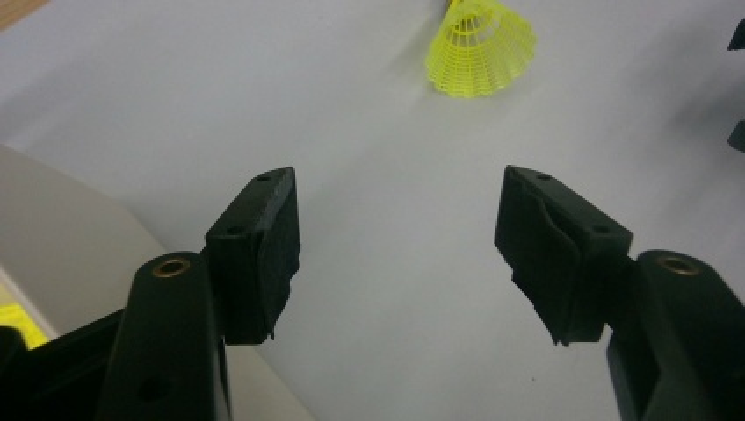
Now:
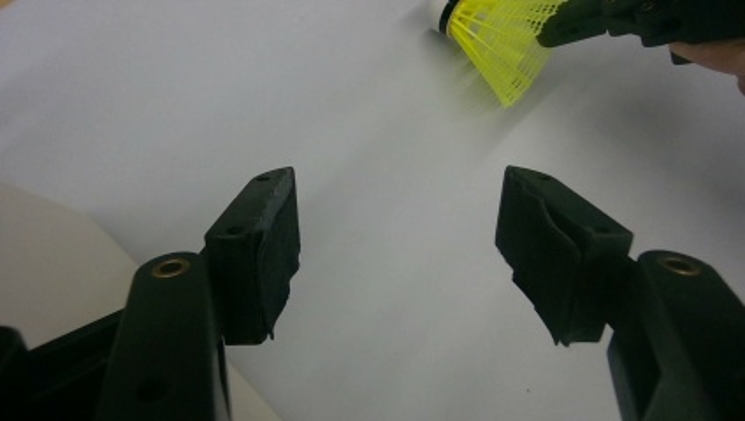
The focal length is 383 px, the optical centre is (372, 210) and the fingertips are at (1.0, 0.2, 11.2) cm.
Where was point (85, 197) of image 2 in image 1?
[115, 183]
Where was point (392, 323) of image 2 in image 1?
[398, 320]
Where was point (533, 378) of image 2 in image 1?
[537, 368]
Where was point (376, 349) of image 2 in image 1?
[383, 345]
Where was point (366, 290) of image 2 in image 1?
[370, 287]
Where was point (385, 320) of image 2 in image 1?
[391, 316]
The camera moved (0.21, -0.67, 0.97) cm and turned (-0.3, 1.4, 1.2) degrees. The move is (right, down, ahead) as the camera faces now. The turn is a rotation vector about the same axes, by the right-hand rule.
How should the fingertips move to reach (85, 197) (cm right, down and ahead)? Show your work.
In image 1: (115, 183)
Lens distortion: small
Without the rotation = (115, 183) rotated by (0.3, -1.4, -1.2) degrees = (101, 186)
Parallax in x = 101 - 85 = 16 px
Pixels from centre = 101 - 372 = -271 px
Depth = (focal length * move right - pixels from centre * move ahead) / parallax = (383 * 0.21 - (-271) * 0.97) / 16 = (80.43 - (-262.87)) / 16 = 343.3 / 16 = 21.5 cm
Right of the camera ~ -16.4 cm
Down from the camera ~ -0.8 cm
From the fingertips = (right, down, depth) - fingertips = (-16.4, -0.8, 21.5) - (1.0, 0.2, 11.2) = (-17.4, -1.0, 10.3) cm
Is that point where the fingertips would close? no
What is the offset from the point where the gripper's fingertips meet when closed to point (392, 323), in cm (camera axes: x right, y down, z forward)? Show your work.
In image 1: (398, 320)
Lens distortion: small
Without the rotation = (398, 320) rotated by (0.3, -1.4, -1.2) degrees = (391, 317)
Parallax in y = 317 - 323 = -6 px, too small to triangulate
Depth ~ 21.9 cm
Right of the camera = (x - centre x) * depth / focal length = (392 - 372) * 21.9 / 383 = 1.1 cm
Down from the camera = (y - centre y) * depth / focal length = (323 - 210) * 21.9 / 383 = 6.5 cm
From the fingertips = (right, down, depth) - fingertips = (1.1, 6.5, 21.9) - (1.0, 0.2, 11.2) = (0.1, 6.3, 10.7) cm
Is that point where the fingertips would close? no
